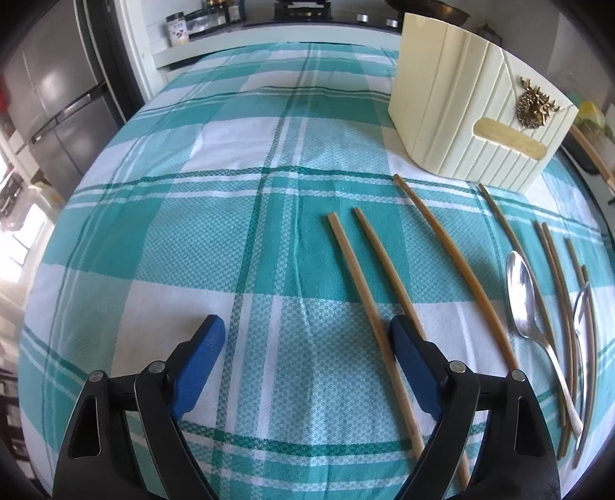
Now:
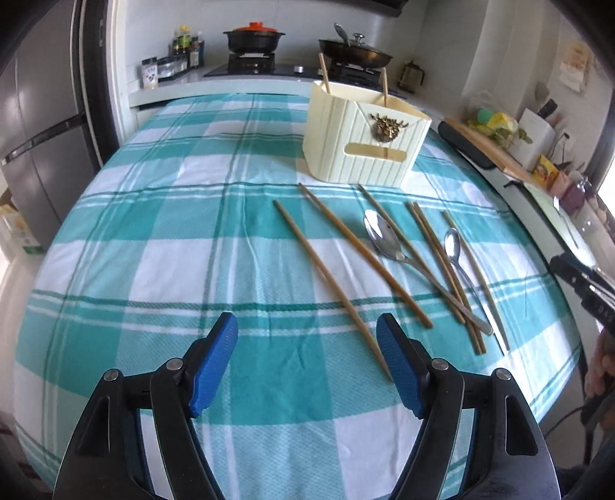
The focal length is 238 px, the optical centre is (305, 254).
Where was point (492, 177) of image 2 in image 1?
[594, 186]
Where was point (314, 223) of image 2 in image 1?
[426, 266]
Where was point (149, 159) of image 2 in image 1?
[159, 129]
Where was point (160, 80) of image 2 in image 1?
[191, 35]
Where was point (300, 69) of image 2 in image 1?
[364, 18]
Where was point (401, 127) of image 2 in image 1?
[551, 110]
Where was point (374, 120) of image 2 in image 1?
[523, 89]
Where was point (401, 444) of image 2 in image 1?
out of view
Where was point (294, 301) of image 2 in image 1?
[377, 439]
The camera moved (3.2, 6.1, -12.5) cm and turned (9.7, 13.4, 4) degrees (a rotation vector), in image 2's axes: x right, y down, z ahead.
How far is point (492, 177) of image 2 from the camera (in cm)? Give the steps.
Same point in image 1: (594, 186)
Lens distortion: too large to triangulate
Depth by eye ≈ 43.9 cm
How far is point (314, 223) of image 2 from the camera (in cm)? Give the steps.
Same point in image 1: (426, 266)
Lens distortion: too large to triangulate
Depth by eye ≈ 26.5 cm
